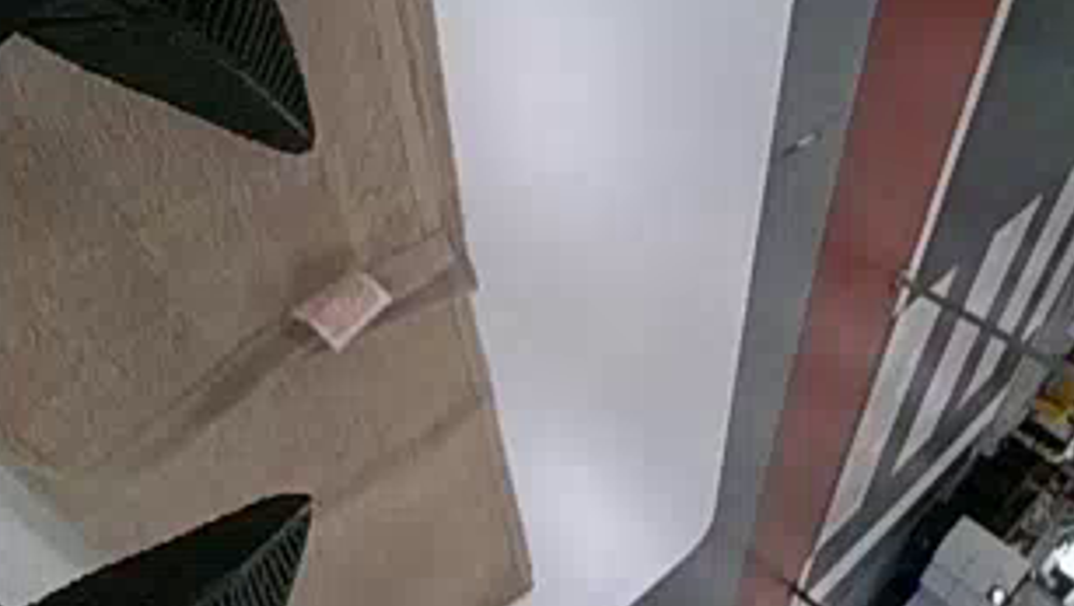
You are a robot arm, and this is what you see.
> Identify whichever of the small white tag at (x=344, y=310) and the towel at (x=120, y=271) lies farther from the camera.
small white tag
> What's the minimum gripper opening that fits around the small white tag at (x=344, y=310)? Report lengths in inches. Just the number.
1.2
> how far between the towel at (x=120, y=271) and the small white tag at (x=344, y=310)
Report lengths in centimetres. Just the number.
7.7
